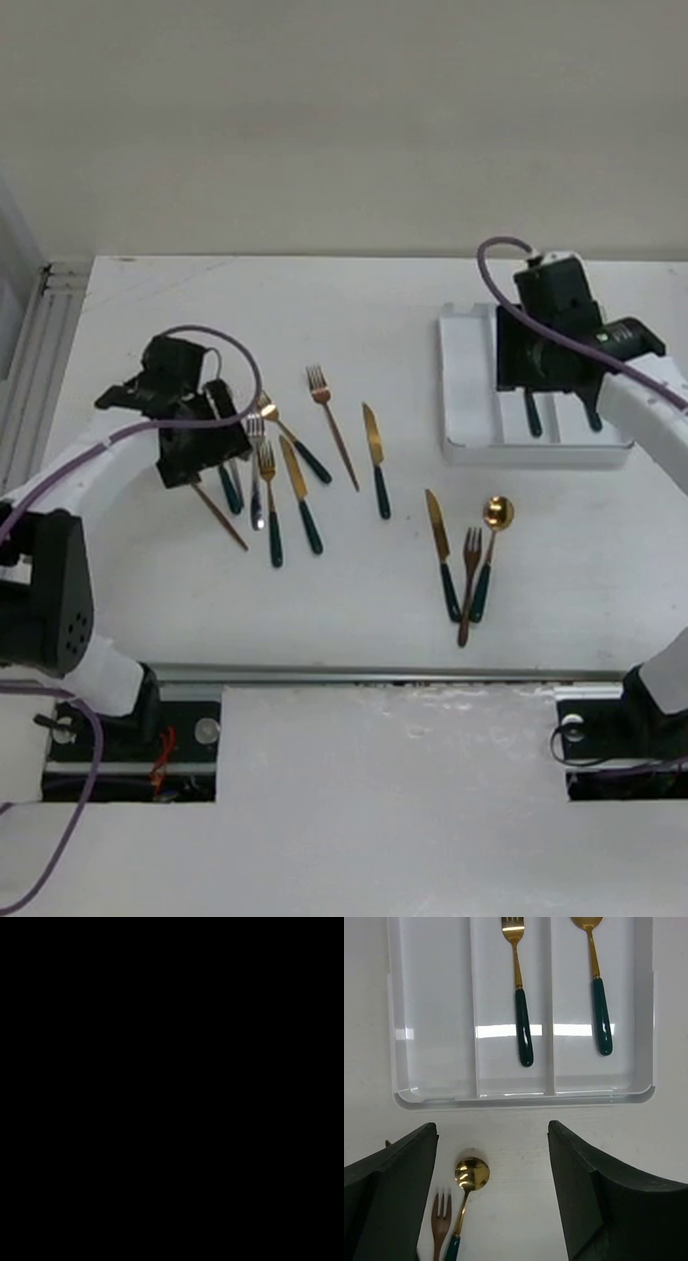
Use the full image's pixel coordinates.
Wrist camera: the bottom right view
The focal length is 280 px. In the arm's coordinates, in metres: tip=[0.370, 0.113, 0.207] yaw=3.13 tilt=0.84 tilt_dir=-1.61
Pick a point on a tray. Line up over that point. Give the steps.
Tray: at (522, 1098)
Going straight down, the gripper lands at: (493, 1103)
Gap right in the picture ≈ 0.033 m
Gap up in the picture ≈ 0.004 m
Picture right, in the arm's axes = (cos(yaw), sin(yaw)) = (cos(3.13), sin(3.13)) = (-1.000, 0.012)
Picture up, in the arm's axes = (-sin(yaw), cos(yaw)) = (-0.012, -1.000)
Move = gap right × picture right + gap up × picture up = 0.033 × (-1.000, 0.012) + 0.004 × (-0.012, -1.000) = (-0.033, -0.004) m
Goal = tip + move = (0.370, 0.113) + (-0.033, -0.004) = (0.337, 0.109) m
Distance to move = √((-0.033)² + (-0.004)²) = 0.033 m
Lined up to begin with (within 0.02 m)? 0.033 ≥ 0.02, so no
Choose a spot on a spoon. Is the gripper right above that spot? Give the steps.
Spoon: at (597, 988)
Going straight down, the gripper lands at: (493, 1103)
Gap right in the picture ≈ 0.116 m
Gap up in the picture ≈ 0.125 m
Picture right, in the arm's axes = (cos(yaw), sin(yaw)) = (cos(3.13), sin(3.13)) = (-1.000, 0.012)
Picture up, in the arm's axes = (-sin(yaw), cos(yaw)) = (-0.012, -1.000)
Move = gap right × picture right + gap up × picture up = 0.116 × (-1.000, 0.012) + 0.125 × (-0.012, -1.000) = (-0.118, -0.124) m
Goal = tip + move = (0.370, 0.113) + (-0.118, -0.124) = (0.252, -0.011) m
Distance to move = √((-0.118)² + (-0.124)²) = 0.171 m
Lined up (within 0.02 m)? 0.171 ≥ 0.02, so no
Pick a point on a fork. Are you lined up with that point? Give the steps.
Fork: at (519, 996)
Going straight down, the gripper lands at: (493, 1103)
Gap right in the picture ≈ 0.029 m
Gap up in the picture ≈ 0.115 m
Picture right, in the arm's axes = (cos(yaw), sin(yaw)) = (cos(3.13), sin(3.13)) = (-1.000, 0.012)
Picture up, in the arm's axes = (-sin(yaw), cos(yaw)) = (-0.012, -1.000)
Move = gap right × picture right + gap up × picture up = 0.029 × (-1.000, 0.012) + 0.115 × (-0.012, -1.000) = (-0.030, -0.115) m
Goal = tip + move = (0.370, 0.113) + (-0.030, -0.115) = (0.340, -0.002) m
Distance to move = √((-0.030)² + (-0.115)²) = 0.119 m
Lined up (within 0.02 m)? 0.119 ≥ 0.02, so no
